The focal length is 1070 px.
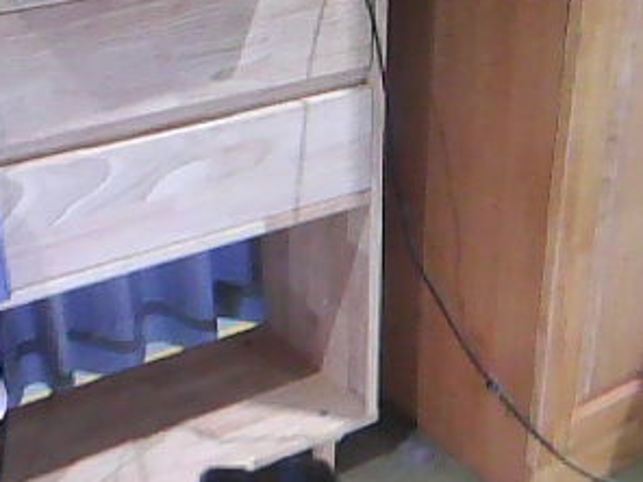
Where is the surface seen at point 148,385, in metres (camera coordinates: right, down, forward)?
(-0.257, 0.216, 1.592)

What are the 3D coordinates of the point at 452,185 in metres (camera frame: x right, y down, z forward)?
(0.171, -0.072, 1.428)

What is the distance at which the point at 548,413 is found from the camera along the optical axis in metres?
1.435

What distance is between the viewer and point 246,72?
1180 millimetres

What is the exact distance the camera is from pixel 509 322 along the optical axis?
4.639ft

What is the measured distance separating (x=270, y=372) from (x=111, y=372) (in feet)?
0.873

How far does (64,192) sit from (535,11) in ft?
1.820

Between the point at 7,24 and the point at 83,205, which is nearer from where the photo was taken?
the point at 7,24

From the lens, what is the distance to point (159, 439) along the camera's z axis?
1.470 m

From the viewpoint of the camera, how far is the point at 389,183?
1539mm

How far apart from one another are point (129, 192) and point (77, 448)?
0.473 meters

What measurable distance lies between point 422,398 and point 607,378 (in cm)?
28.2

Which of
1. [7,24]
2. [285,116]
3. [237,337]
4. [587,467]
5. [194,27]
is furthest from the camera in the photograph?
[237,337]

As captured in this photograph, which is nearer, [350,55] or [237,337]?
[350,55]

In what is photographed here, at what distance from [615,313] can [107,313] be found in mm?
758

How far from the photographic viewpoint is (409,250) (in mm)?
1550

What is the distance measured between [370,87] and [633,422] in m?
0.651

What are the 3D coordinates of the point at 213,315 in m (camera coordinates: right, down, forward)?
(-0.181, 0.127, 1.799)

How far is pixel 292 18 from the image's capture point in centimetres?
118.3

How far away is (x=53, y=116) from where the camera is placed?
107.5 centimetres

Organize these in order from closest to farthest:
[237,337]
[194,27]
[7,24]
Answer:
[7,24], [194,27], [237,337]

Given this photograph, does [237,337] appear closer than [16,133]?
No

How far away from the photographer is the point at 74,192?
1113 millimetres
